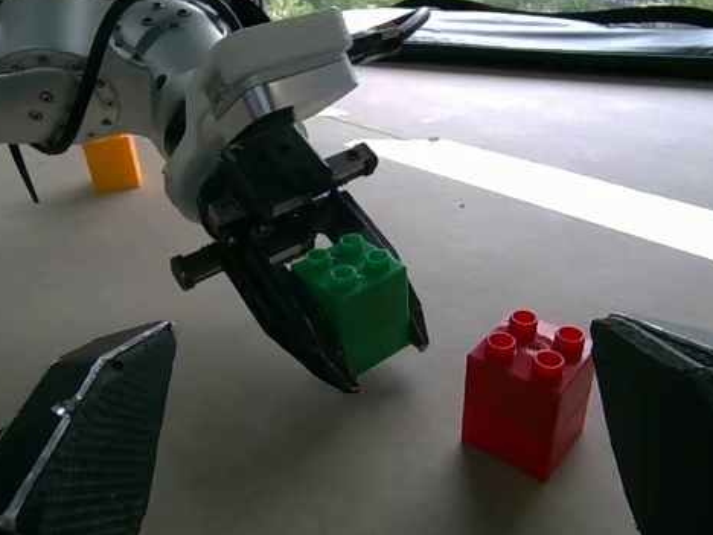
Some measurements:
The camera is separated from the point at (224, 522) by 0.18 metres.
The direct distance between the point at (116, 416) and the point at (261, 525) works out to 0.12 metres.
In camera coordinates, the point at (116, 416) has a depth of 0.08 metres.
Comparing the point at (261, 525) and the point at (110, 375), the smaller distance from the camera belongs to the point at (110, 375).
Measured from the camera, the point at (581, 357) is 0.18 metres away.
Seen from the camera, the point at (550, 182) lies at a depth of 0.38 metres.
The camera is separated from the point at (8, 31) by 0.25 metres.
